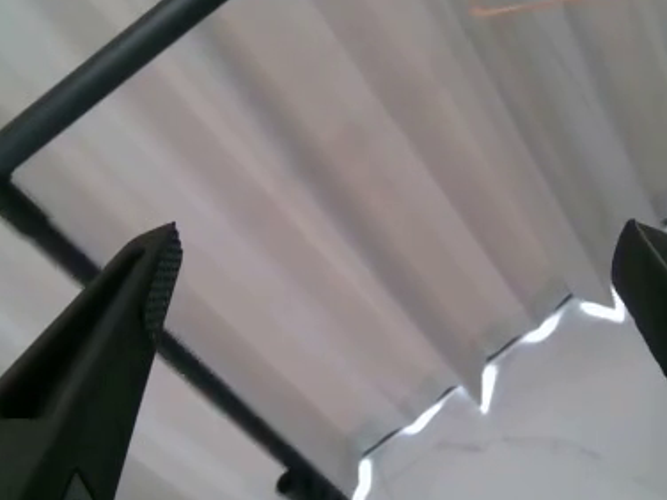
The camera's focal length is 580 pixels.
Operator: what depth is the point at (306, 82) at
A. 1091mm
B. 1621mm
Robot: A
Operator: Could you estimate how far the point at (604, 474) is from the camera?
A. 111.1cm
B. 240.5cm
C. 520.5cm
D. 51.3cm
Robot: A
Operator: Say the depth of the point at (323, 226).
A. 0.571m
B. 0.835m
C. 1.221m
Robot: C
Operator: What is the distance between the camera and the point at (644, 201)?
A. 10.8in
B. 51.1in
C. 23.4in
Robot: B
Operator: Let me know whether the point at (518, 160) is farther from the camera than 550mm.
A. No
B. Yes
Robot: B
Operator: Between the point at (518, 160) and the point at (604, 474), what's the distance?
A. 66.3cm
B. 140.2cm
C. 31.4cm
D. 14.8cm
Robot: A
